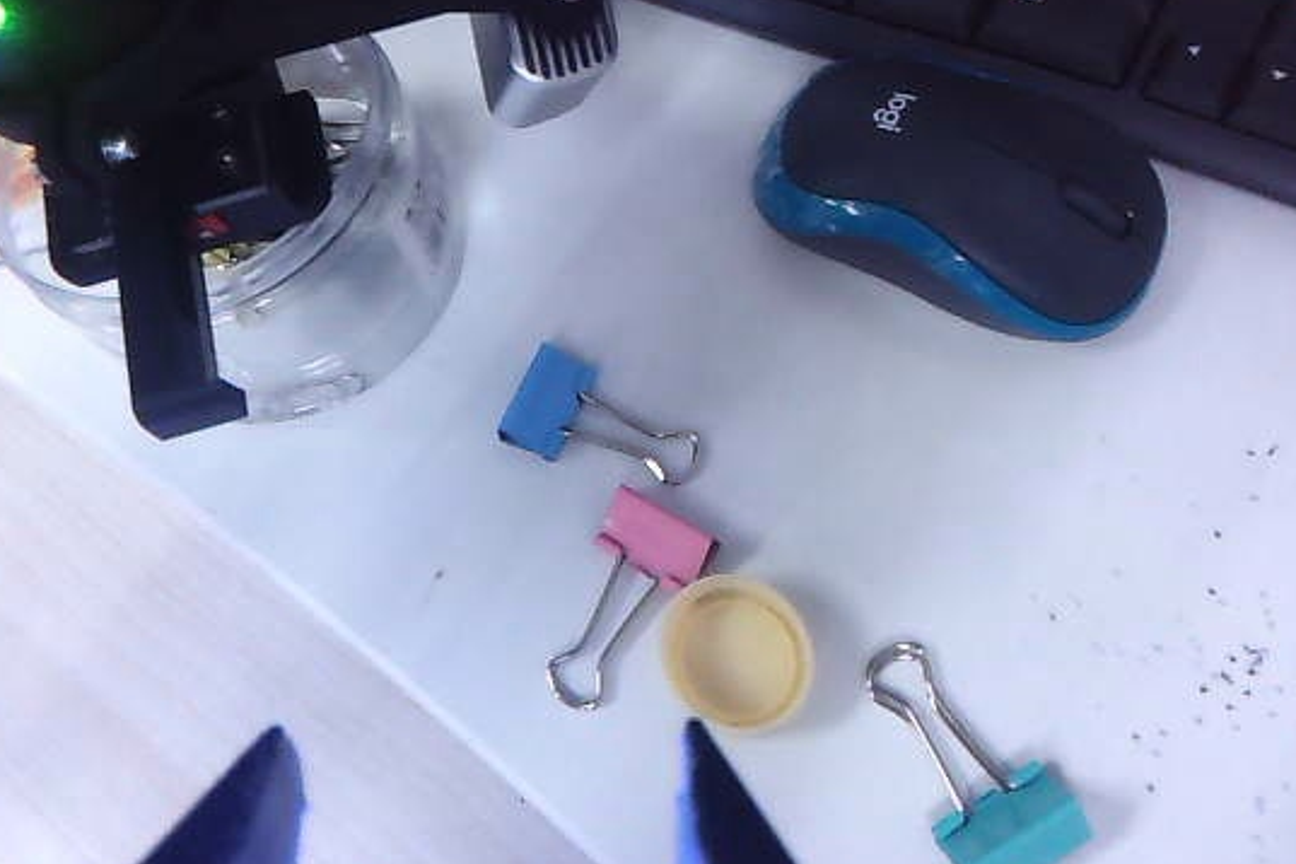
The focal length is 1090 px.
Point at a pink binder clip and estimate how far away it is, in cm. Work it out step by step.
Location: (645, 536)
Edge pixels: (573, 708), (670, 514)
Apparent span = √((670 - 573)² + (708 - 514)²) = 217 px
Real span ≈ 4.8 cm
Distance from the camera = focal length × real span / apparent span = 1090 × 4.8 / 217 = 24.1 cm
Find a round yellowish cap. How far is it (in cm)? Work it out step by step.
Location: (737, 650)
Edge pixels: (662, 651), (812, 651)
Apparent span = 812 - 662 = 150 px
Real span ≈ 3.2 cm
Distance from the camera = focal length × real span / apparent span = 1090 × 3.2 / 150 = 23.3 cm
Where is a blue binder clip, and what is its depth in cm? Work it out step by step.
Location: (553, 392)
Edge pixels: (520, 388), (689, 476)
Apparent span = √((689 - 520)² + (476 - 388)²) = 191 px
Real span ≈ 4.7 cm
Distance from the camera = focal length × real span / apparent span = 1090 × 4.7 / 191 = 26.8 cm
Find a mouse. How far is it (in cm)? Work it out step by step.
Location: (978, 191)
Edge pixels: (787, 108), (1153, 270)
Apparent span = √((1153 - 787)² + (270 - 108)²) = 400 px
Real span ≈ 9.3 cm
Distance from the camera = focal length × real span / apparent span = 1090 × 9.3 / 400 = 25.3 cm
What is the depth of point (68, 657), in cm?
33.2
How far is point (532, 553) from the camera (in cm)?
26.3
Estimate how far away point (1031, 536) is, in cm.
24.7
